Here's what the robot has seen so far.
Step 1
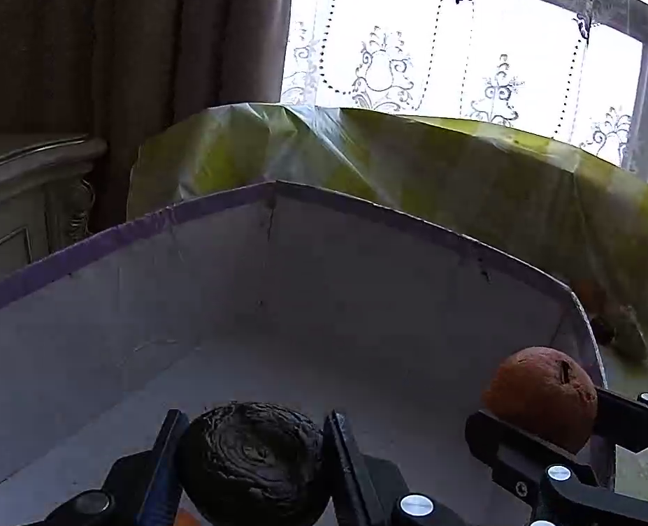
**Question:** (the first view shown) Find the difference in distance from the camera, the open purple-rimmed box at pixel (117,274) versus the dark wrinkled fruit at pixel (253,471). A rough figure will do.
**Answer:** 14 centimeters

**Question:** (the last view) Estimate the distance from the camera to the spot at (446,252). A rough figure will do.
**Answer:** 31 centimeters

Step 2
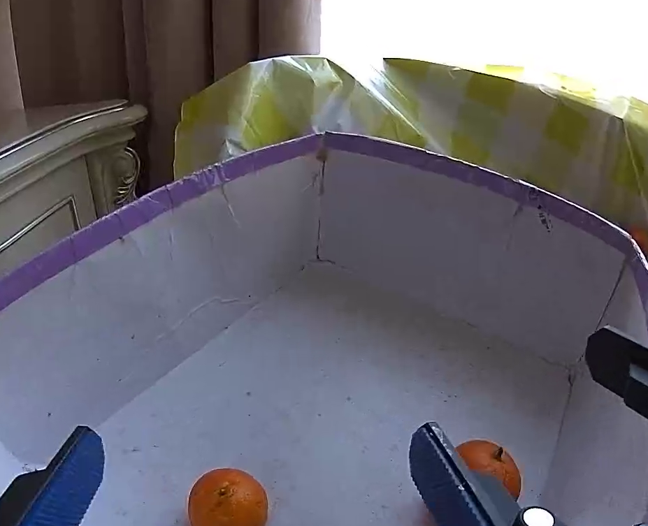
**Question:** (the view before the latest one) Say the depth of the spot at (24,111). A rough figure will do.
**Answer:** 62 centimeters

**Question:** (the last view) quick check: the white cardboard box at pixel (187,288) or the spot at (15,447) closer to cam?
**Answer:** the spot at (15,447)

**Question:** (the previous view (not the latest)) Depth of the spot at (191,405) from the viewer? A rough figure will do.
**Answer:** 27 centimeters

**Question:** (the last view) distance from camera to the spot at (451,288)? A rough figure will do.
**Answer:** 33 centimeters

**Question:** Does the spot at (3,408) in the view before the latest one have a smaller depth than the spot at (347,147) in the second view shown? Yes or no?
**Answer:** yes

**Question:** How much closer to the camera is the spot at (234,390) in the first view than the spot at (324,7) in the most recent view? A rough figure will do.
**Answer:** 20 centimeters

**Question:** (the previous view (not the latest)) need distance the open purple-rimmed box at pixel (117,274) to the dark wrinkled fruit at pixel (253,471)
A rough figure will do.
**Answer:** 18 centimeters

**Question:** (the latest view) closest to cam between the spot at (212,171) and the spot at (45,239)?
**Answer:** the spot at (212,171)

